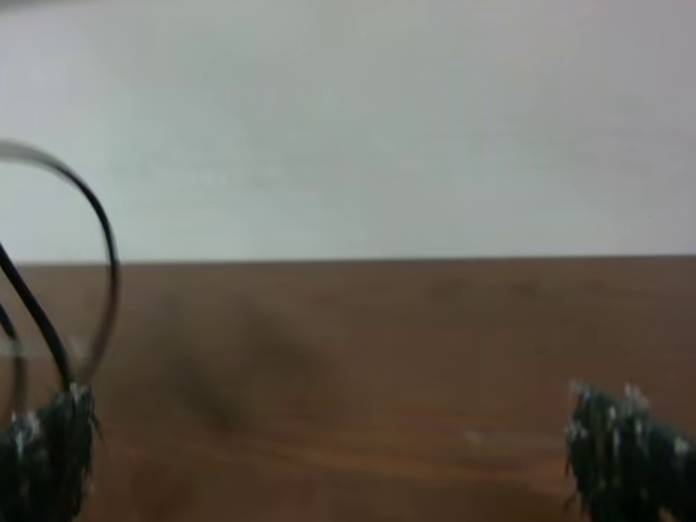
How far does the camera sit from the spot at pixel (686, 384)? About 40.4 cm.
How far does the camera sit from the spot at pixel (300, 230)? About 65.3 cm.
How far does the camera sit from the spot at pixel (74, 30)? About 58.2 cm.
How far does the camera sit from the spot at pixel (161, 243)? About 69.2 cm.
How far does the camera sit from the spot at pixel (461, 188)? About 60.0 cm.
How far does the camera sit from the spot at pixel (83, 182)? About 66.9 cm.
